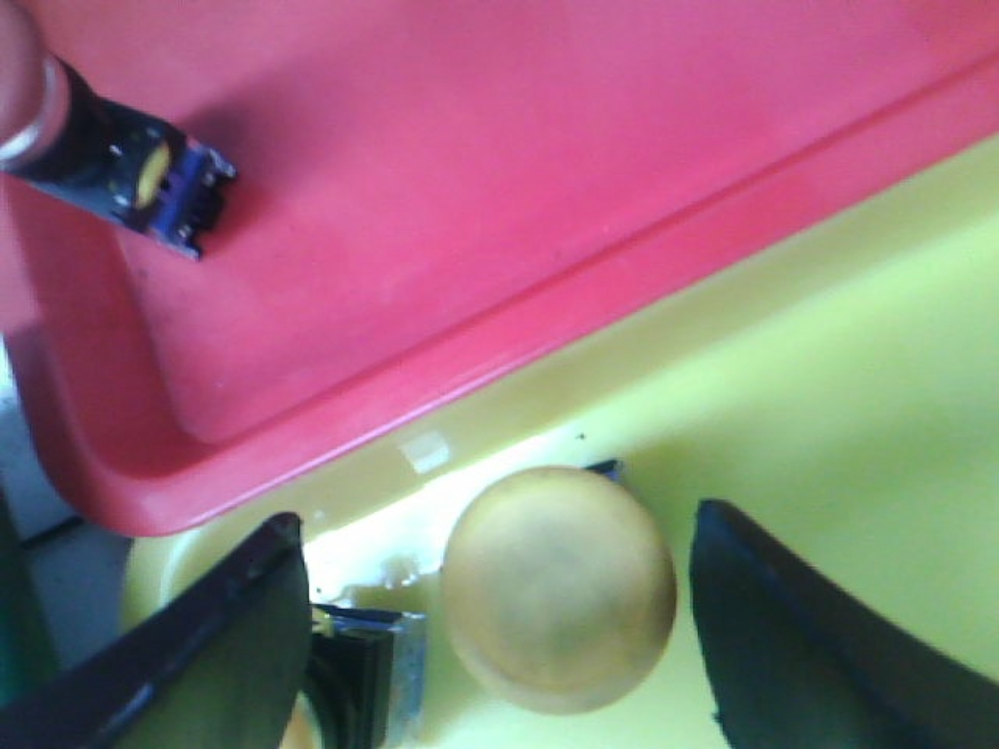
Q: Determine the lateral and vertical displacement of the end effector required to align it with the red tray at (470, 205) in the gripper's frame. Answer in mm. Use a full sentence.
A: The sideways and vertical offset from the gripper's axis to the red tray at (470, 205) is 11 mm left and 35 mm up.
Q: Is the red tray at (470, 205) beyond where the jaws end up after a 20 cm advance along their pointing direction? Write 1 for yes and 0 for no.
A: 0
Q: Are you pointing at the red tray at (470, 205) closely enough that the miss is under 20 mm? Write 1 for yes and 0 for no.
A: 0
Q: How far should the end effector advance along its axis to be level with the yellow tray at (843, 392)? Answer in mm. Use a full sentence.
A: The along-axis distance from the fingertips to the yellow tray at (843, 392) works out to 76 mm.
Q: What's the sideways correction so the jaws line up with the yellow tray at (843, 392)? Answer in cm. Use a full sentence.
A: The TCP must translate sideways to align with the yellow tray at (843, 392), by 8.1 cm right.
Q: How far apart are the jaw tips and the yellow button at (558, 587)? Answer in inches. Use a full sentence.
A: The distance separating the yellow button at (558, 587) from the fingertips is 0.4 in.
